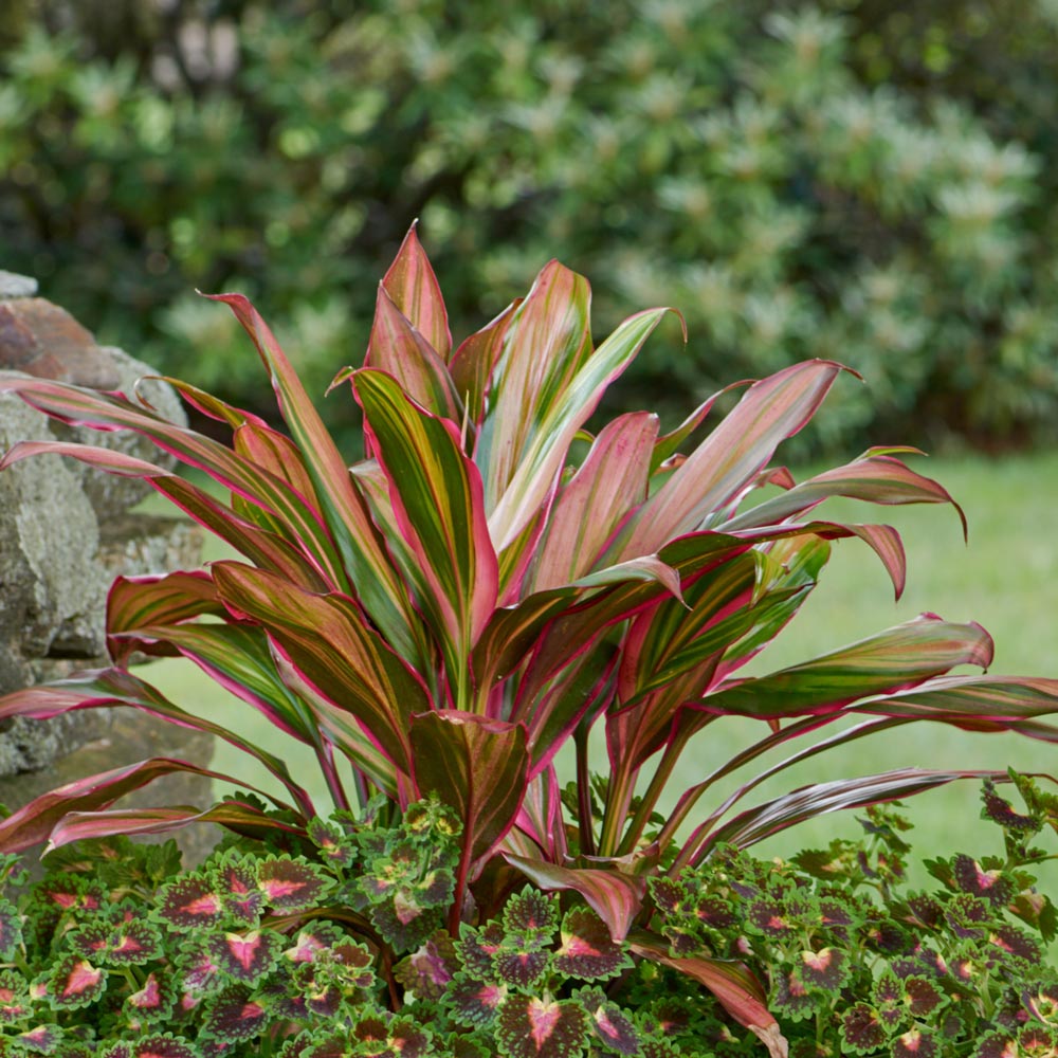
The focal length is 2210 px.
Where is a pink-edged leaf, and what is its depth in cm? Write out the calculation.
Location: (334, 491)
Edge pixels: (239, 294), (414, 659)
Size in the image = sqrt((414 - 239)^2 + (659 - 294)^2) = 405 px
Real size ≈ 34.3 cm
Depth = focal length * real size / size in the image = 2210 * 34.3 / 405 = 187.2 cm
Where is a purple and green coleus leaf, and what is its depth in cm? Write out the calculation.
Location: (234, 1015)
Edge pixels: (202, 1023), (267, 1006)
Size in the image = sqrt((267 - 202)^2 + (1023 - 1006)^2) = 67 px
Real size ≈ 5.2 cm
Depth = focal length * real size / size in the image = 2210 * 5.2 / 67 = 171.5 cm
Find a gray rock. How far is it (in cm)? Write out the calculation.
Location: (128, 441)
Edge pixels: (103, 524), (147, 365)
Size in the image = sqrt((147 - 103)^2 + (524 - 365)^2) = 165 px
Real size ≈ 20.0 cm
Depth = focal length * real size / size in the image = 2210 * 20.0 / 165 = 267.9 cm
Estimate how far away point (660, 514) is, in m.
1.857
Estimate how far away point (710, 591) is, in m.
1.885
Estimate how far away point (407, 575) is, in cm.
185.6
